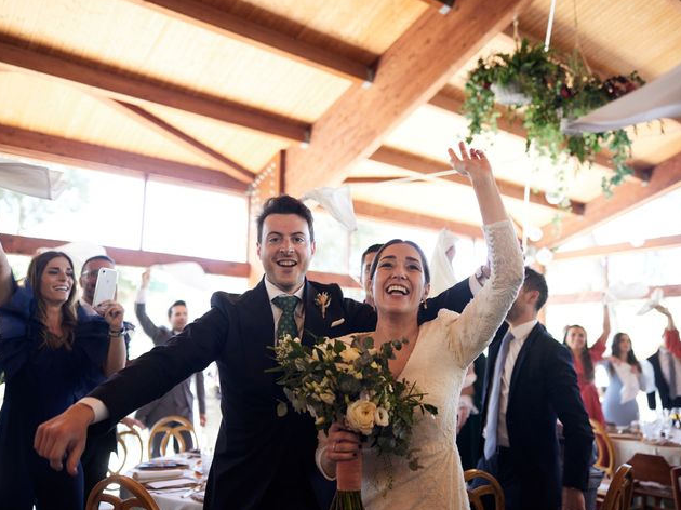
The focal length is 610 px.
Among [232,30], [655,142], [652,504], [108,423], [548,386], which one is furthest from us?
[655,142]

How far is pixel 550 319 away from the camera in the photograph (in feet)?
39.9

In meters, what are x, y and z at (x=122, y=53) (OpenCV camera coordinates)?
(-2.27, -2.10, 6.35)

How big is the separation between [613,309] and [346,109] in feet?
16.6

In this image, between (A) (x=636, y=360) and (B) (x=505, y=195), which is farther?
(B) (x=505, y=195)

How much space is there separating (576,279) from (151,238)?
8.09 meters

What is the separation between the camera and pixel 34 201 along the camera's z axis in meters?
7.15

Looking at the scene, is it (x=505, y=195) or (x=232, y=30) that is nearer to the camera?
(x=232, y=30)

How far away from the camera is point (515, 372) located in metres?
2.67

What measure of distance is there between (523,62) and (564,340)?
284 cm

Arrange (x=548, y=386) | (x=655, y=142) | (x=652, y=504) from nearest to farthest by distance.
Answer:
(x=548, y=386)
(x=652, y=504)
(x=655, y=142)

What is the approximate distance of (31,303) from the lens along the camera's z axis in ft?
9.37

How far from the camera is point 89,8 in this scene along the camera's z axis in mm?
5688

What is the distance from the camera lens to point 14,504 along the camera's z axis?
2.53 meters

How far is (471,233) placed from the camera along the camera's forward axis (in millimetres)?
11352

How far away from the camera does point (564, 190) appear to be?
5.96 metres

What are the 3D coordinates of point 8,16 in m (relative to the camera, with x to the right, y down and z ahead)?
(-3.09, -2.21, 5.66)

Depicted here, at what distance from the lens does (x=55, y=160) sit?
24.3 feet

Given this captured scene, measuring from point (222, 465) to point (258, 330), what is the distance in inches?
15.3

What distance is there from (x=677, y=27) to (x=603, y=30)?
0.85m

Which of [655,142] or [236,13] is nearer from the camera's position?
[236,13]

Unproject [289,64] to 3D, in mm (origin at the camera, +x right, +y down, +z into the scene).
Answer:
(-572, -2127, 6797)

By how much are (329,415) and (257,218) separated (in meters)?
0.83
